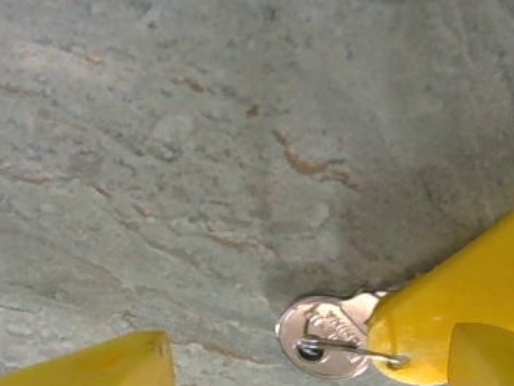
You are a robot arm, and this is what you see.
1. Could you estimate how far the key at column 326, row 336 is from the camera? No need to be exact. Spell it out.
eleven centimetres
